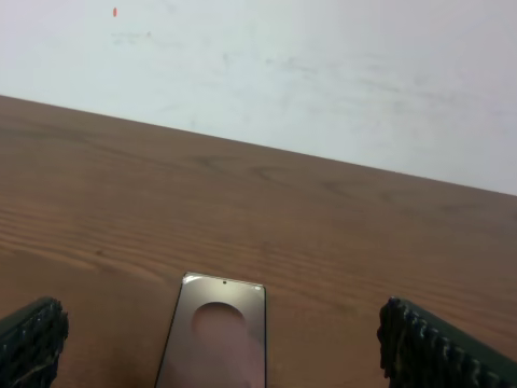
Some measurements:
Q1. Please report the distance between the fingertips and the phone. In cm, please. Number only.
A1. 19

